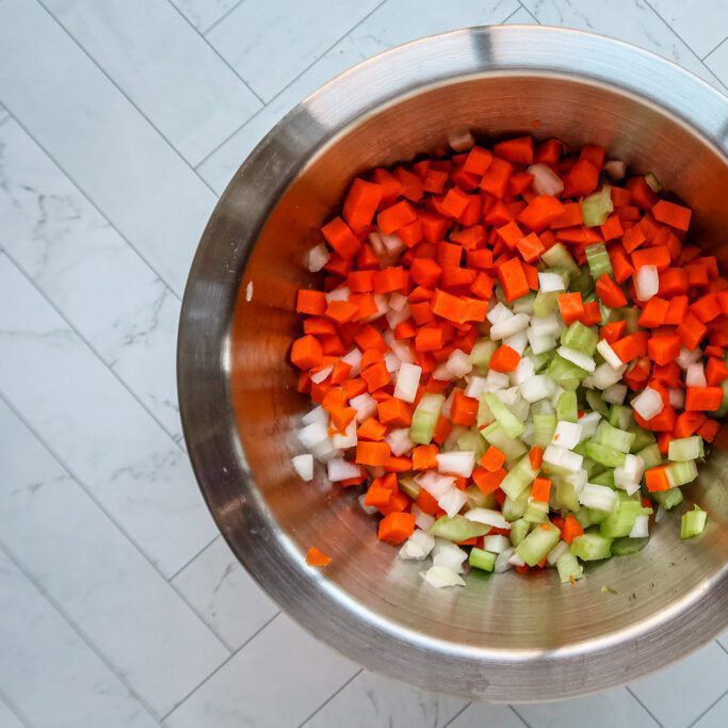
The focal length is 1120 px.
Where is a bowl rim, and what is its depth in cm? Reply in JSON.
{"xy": [226, 281], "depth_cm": 42.7}
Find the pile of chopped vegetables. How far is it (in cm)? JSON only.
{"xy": [513, 357], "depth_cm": 47.5}
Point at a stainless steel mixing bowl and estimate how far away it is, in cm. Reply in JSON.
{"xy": [330, 517], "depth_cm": 47.1}
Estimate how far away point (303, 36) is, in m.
0.54
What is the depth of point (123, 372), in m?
0.54
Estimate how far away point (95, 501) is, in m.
0.54
